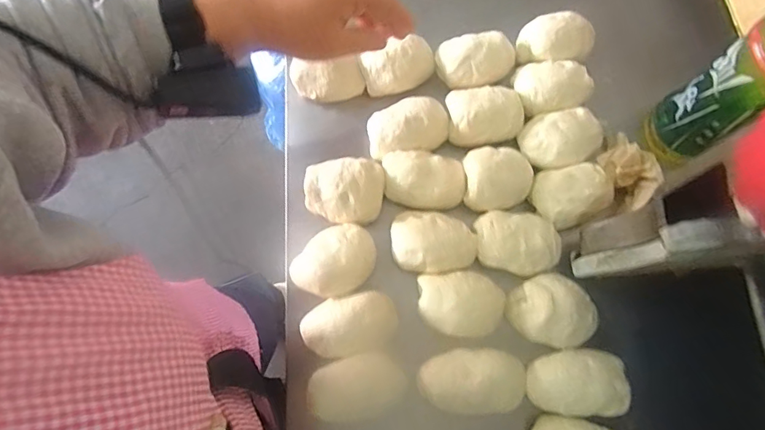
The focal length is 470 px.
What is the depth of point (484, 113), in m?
0.45
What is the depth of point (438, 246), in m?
0.43
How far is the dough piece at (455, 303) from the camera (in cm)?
42.5
